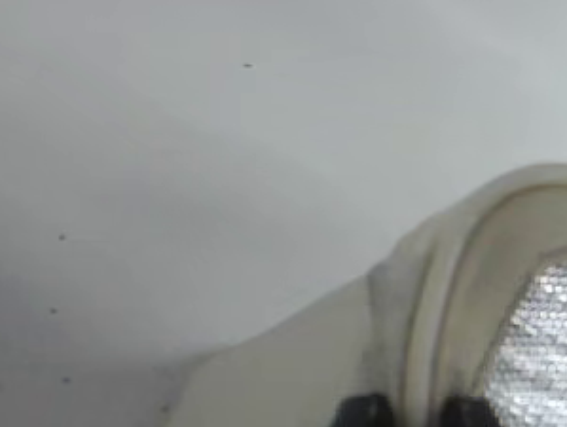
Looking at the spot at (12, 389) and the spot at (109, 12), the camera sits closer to the spot at (12, 389).
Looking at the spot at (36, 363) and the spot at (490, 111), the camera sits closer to the spot at (36, 363).
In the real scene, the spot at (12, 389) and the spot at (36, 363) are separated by nine millimetres, point to point.
